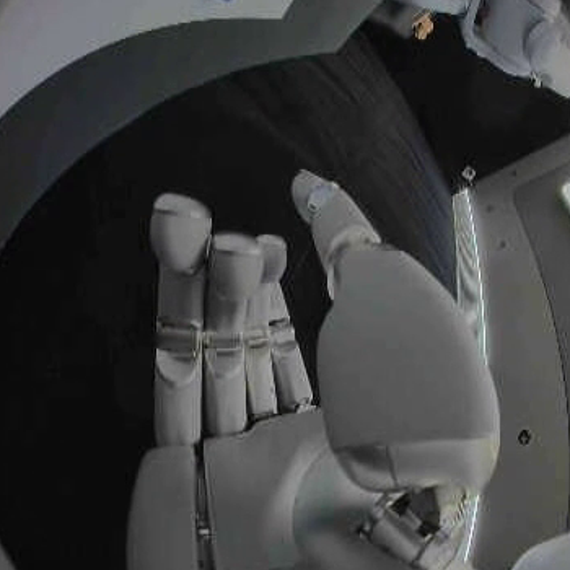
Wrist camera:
[request] Quick one: depth of the spot at pixel column 445, row 132?
(A) 10.78 m
(B) 6.03 m
(C) 1.89 m
(D) 3.38 m
[reply] (C) 1.89 m
[request] Work out how much farther the spot at pixel column 495, row 210 lies from the camera than the spot at pixel column 341, row 67 does.
(A) 0.18 m
(B) 0.10 m
(C) 0.59 m
(D) 0.32 m
[reply] (D) 0.32 m
[request] distance from camera to the spot at pixel column 396, row 163?
(A) 0.66 m
(B) 1.35 m
(C) 0.32 m
[reply] (B) 1.35 m
[request] what is distance of the spot at pixel column 381, row 217 to the camera
(A) 1.10 m
(B) 3.64 m
(C) 2.00 m
(D) 0.60 m
[reply] (A) 1.10 m
[request] How far away from the viewer does the spot at pixel column 447, row 83 sit?
(A) 1.55 m
(B) 0.77 m
(C) 0.38 m
(D) 0.19 m
[reply] (A) 1.55 m
[request] Camera-to-spot at pixel column 292, row 67 range?
(A) 0.92 m
(B) 1.30 m
[reply] (A) 0.92 m
[request] distance from the spot at pixel column 396, row 163 to the spot at pixel column 495, row 210?
(A) 1.99 m
(B) 0.62 m
(C) 0.91 m
(D) 1.35 m
[reply] (D) 1.35 m
